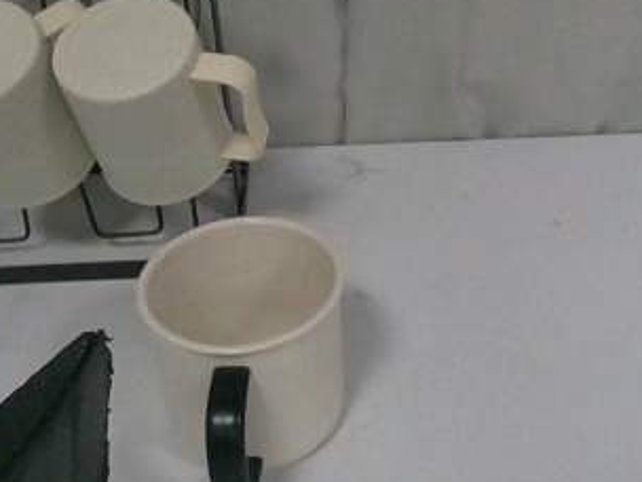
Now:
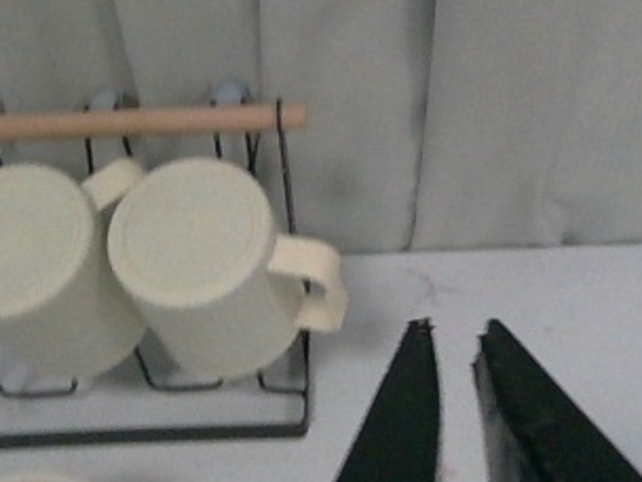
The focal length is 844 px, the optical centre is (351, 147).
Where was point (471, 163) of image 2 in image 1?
[391, 46]
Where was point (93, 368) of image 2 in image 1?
[43, 198]
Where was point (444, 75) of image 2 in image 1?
out of view
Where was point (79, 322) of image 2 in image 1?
[27, 131]
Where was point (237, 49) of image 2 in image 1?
out of view
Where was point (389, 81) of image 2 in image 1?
out of view
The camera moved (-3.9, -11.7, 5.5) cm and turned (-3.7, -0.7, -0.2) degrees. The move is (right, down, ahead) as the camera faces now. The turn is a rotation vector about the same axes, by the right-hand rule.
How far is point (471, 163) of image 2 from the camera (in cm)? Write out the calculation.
Same point in image 1: (391, 46)
Lens distortion: small
Corrected for the turn = (391, 46) rotated by (3.7, 0.7, 0.2) degrees = (402, -10)
Disparity in y = -10 - 163 = -173 px
Pixels from centre = -10 - 147 = -157 px
Depth = (focal length * move down - pixels from centre * move ahead) / disparity = (844 * (-11.7) - (-157) * 5.5) / (-173) = (-9874.8 - (-863.5)) / (-173) = -9011.3 / (-173) = 52.1 cm
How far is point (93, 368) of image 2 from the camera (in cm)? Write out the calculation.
Same point in image 1: (43, 198)
Lens distortion: small
Corrected for the turn = (43, 198) rotated by (3.7, 0.7, 0.2) degrees = (55, 142)
Disparity in y = 142 - 368 = -226 px
Pixels from centre = 142 - 147 = -5 px
Depth = (focal length * move down - pixels from centre * move ahead) / disparity = (844 * (-11.7) - (-5) * 5.5) / (-226) = (-9874.8 - (-27.5)) / (-226) = -9847.3 / (-226) = 43.6 cm
